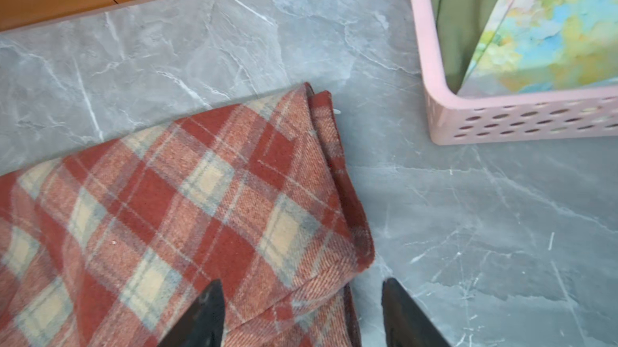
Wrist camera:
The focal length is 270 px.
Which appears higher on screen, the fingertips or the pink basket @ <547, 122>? The pink basket @ <547, 122>.
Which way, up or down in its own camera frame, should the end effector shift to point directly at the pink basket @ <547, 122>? up
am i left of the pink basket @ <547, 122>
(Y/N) Y.
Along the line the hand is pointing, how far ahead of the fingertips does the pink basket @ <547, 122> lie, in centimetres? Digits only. 9.1
